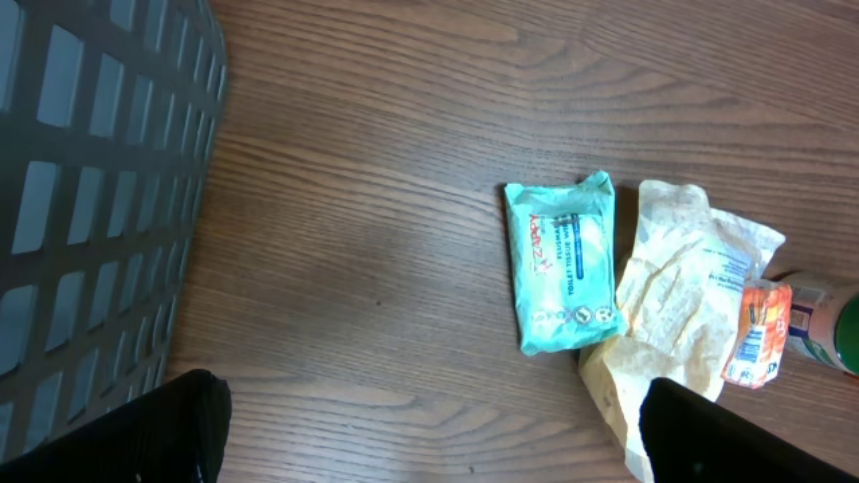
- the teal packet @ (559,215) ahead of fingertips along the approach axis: 8 inches
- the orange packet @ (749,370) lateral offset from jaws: 9 inches to the right
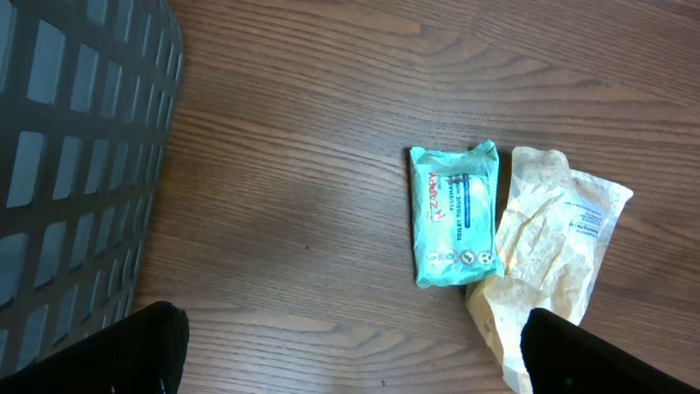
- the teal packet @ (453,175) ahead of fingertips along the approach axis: 8 inches
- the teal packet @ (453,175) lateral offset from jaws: 3 inches to the right
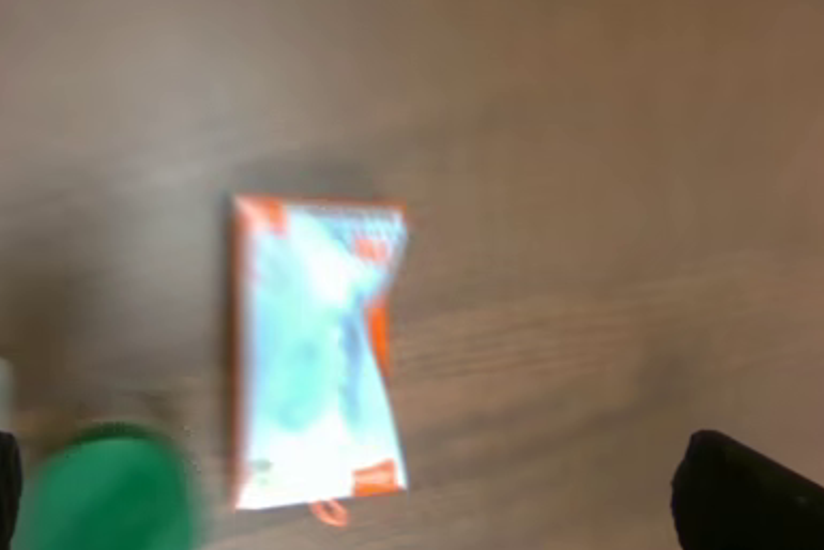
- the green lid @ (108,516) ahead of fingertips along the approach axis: 4 inches
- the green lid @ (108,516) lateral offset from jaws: 3 inches to the left
